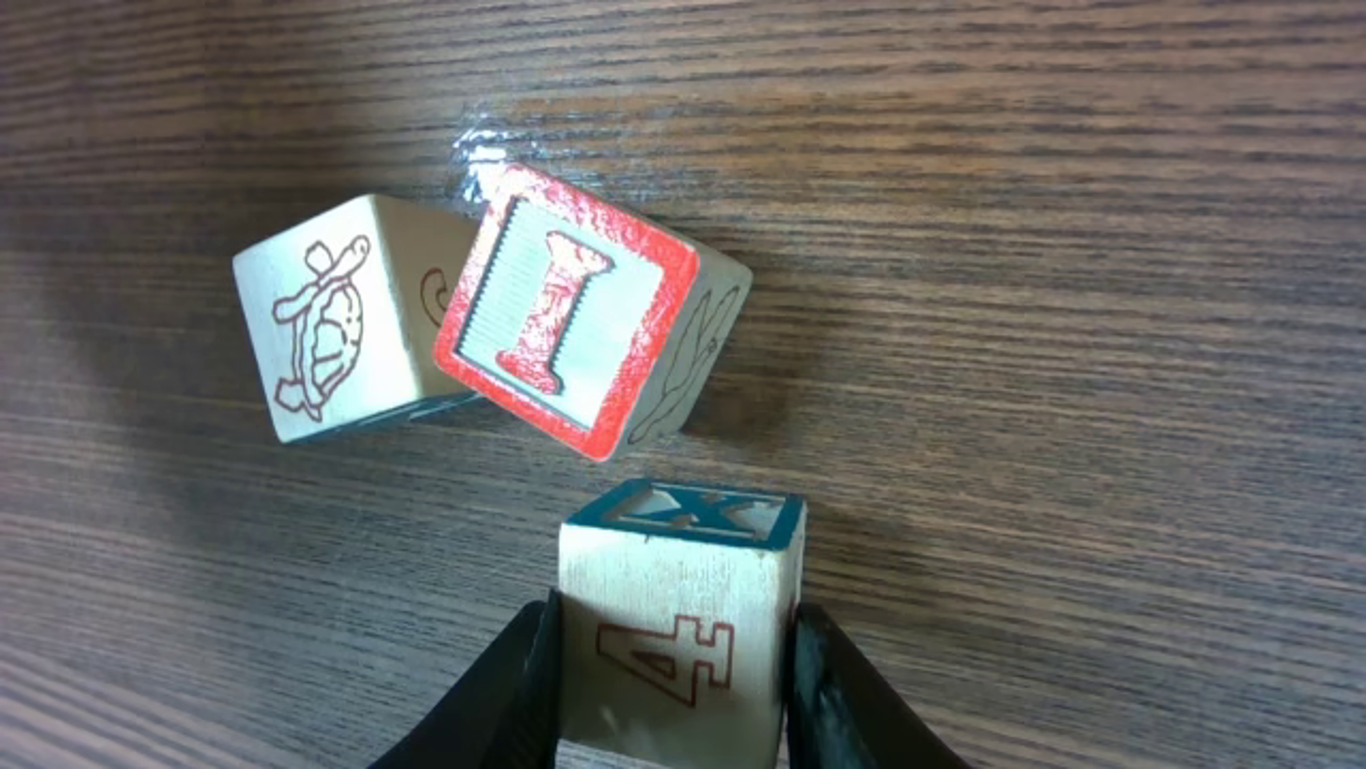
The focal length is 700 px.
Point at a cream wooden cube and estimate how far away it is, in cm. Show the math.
Pixel: (344, 278)
Opposite edges: (345, 203), (388, 419)
Apparent span = sqrt((388 - 345)^2 + (419 - 203)^2) = 220 px
Physical span ≈ 3.1 cm
Distance from the camera = focal length * physical span / apparent span = 700 * 3.1 / 220 = 9.9 cm
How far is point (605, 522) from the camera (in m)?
0.091
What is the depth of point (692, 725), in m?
0.085
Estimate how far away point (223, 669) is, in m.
0.155
